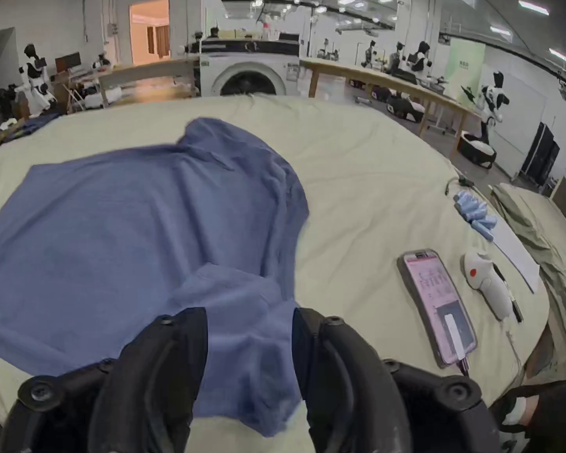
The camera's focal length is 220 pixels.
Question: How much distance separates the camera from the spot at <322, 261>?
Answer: 27.0 cm

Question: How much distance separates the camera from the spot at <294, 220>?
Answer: 30.0 cm

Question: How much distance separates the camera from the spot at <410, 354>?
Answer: 19.6 cm

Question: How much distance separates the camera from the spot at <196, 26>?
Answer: 374.3 cm

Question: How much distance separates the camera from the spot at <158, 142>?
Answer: 44.2 cm

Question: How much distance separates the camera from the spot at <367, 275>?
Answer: 26.3 cm

